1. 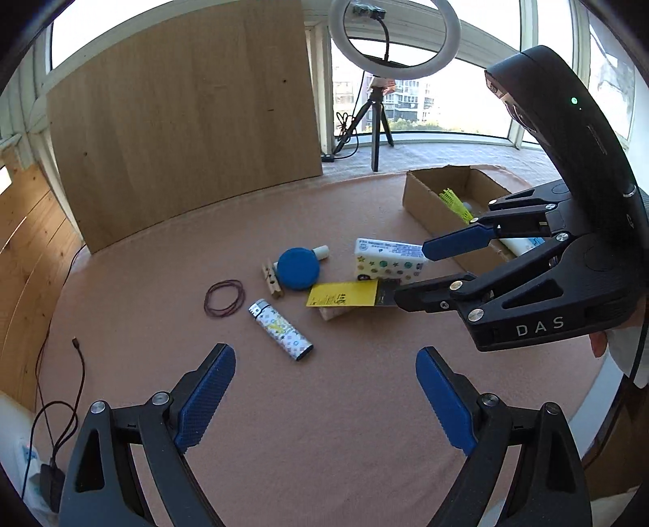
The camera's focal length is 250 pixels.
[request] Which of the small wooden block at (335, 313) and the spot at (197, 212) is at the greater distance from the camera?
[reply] the spot at (197, 212)
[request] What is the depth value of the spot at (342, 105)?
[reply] 499 millimetres
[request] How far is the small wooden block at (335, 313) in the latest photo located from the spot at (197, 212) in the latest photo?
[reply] 348 millimetres
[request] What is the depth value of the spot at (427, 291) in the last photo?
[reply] 134 millimetres
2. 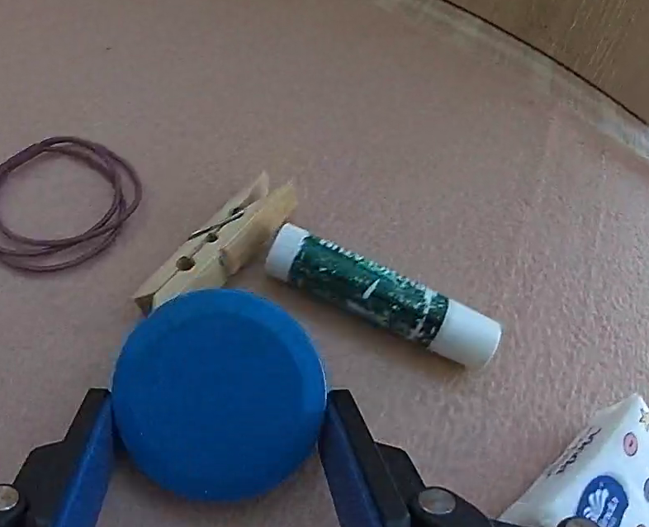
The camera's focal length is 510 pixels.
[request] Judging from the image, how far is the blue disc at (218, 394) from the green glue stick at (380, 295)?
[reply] 54 millimetres
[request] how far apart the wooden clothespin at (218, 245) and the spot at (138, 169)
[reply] 47 millimetres
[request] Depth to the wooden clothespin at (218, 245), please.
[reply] 138 millimetres
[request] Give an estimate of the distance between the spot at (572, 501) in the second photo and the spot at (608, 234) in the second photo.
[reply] 130 millimetres
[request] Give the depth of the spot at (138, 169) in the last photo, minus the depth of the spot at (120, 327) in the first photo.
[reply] -95 millimetres
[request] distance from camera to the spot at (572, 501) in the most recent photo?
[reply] 106 millimetres
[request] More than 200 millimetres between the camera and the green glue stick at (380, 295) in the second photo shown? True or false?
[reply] false
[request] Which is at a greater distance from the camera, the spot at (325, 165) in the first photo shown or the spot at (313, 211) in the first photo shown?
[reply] the spot at (325, 165) in the first photo shown
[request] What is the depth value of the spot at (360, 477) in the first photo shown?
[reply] 154 millimetres
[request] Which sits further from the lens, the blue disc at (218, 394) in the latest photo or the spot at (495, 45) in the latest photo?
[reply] the spot at (495, 45) in the latest photo
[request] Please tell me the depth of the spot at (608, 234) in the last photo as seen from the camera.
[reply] 198 millimetres
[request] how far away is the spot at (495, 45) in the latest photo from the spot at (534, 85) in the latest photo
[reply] 35 millimetres
